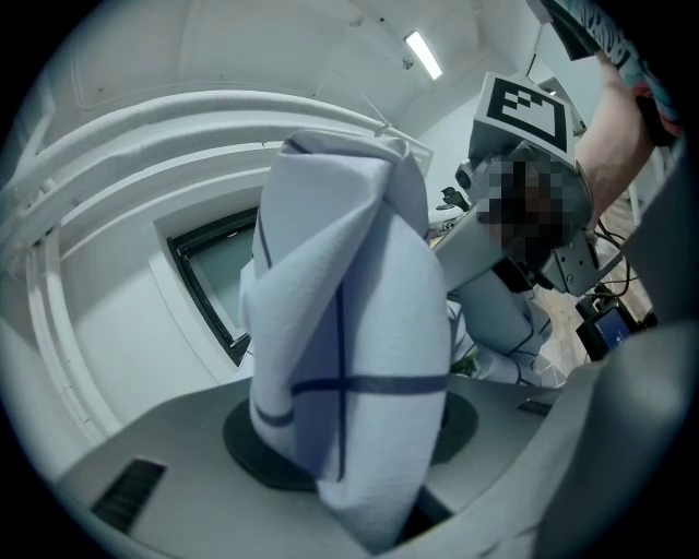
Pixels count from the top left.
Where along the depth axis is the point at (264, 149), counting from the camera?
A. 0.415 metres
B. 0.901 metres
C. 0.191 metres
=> B
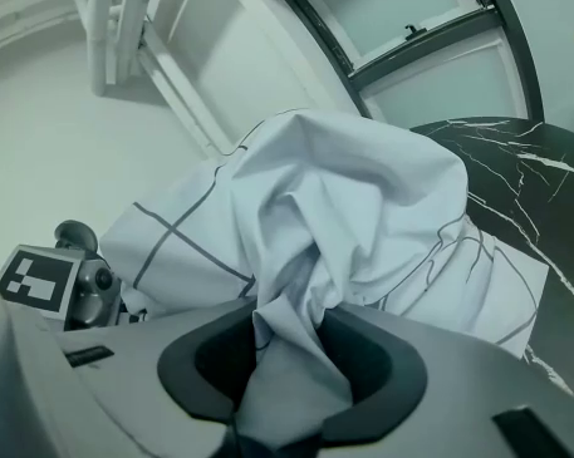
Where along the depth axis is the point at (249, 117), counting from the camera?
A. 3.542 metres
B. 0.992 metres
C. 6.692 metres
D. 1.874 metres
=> B
